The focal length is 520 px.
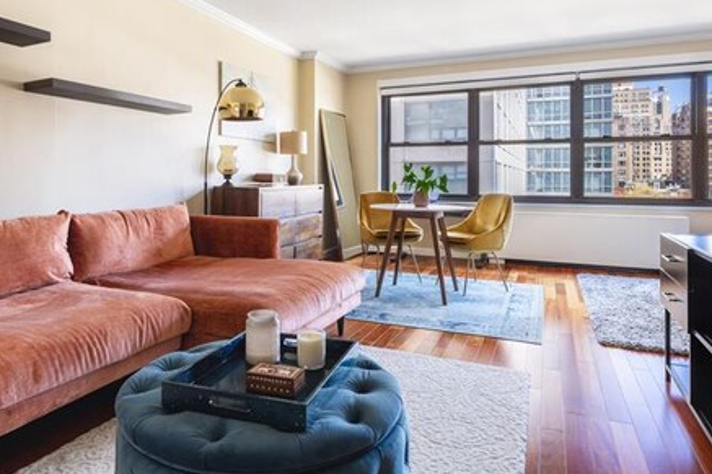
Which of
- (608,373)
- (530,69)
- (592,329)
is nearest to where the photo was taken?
(608,373)

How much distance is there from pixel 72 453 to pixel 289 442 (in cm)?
126

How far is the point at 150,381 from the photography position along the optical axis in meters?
1.32

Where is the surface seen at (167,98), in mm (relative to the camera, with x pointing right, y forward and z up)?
(-1441, 3769, 1053)

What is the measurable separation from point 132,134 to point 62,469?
239 cm

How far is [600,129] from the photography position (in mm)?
6146

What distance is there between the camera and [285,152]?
497 centimetres

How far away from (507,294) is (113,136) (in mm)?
3428

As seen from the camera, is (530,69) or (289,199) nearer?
(289,199)

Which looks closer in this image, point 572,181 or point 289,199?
point 289,199

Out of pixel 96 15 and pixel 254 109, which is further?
pixel 254 109

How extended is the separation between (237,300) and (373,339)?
1245 millimetres

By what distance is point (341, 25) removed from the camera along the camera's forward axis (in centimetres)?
485

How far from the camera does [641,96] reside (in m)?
6.00

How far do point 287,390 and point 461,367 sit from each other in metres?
1.86

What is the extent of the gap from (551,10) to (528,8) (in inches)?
8.8

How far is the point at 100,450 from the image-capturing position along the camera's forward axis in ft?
6.14

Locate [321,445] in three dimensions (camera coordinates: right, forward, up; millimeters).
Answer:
(-73, 1052, -415)

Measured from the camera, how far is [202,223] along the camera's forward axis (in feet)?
11.8

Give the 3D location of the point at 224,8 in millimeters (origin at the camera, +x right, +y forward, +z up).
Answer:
(-1124, 4226, 1934)

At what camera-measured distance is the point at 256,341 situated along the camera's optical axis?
4.79ft

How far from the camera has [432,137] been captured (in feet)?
22.3

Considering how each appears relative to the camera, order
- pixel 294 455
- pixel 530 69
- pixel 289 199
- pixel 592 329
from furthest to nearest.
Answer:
pixel 530 69, pixel 289 199, pixel 592 329, pixel 294 455
